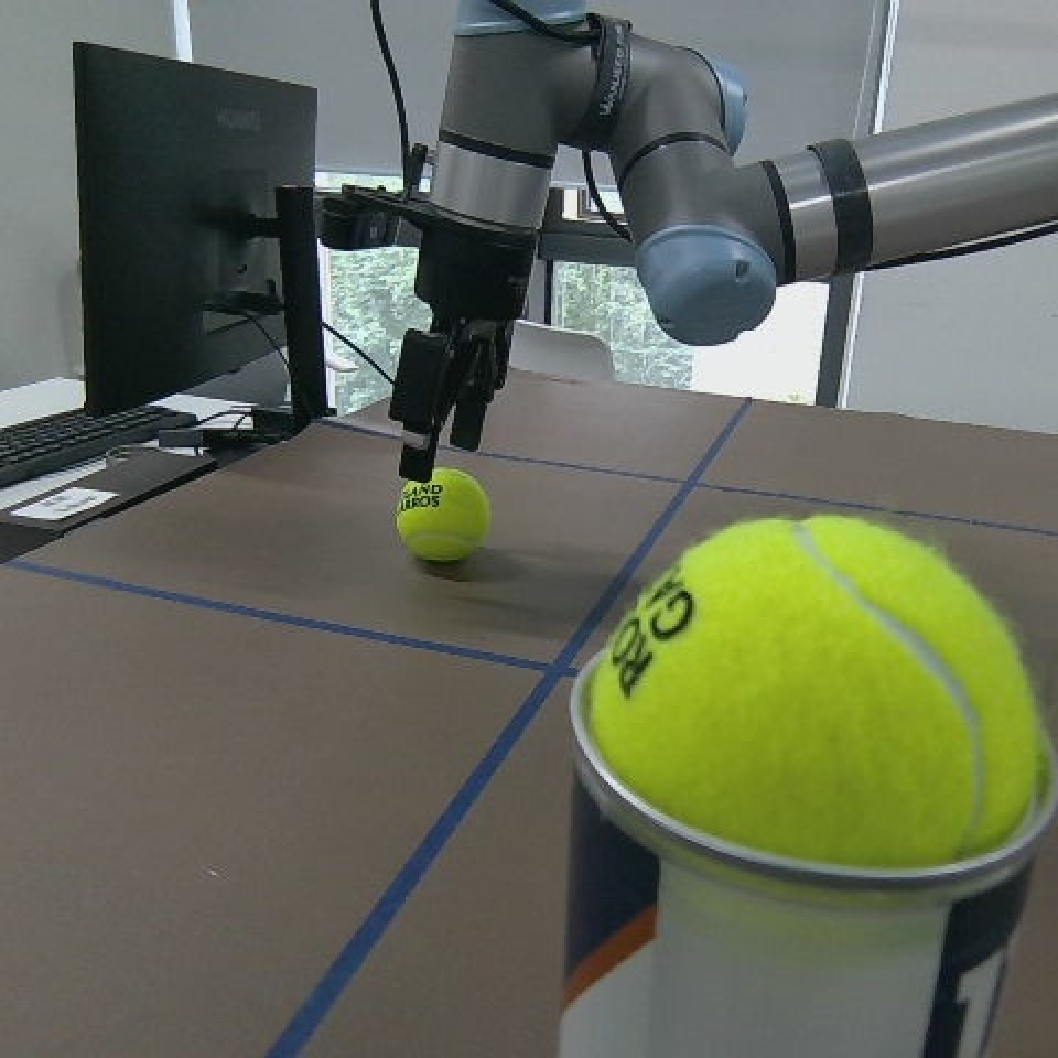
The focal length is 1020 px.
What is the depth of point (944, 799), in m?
0.134
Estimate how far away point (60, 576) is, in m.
0.680
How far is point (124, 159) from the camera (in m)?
0.893
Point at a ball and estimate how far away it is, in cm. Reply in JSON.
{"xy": [814, 693], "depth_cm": 13.4}
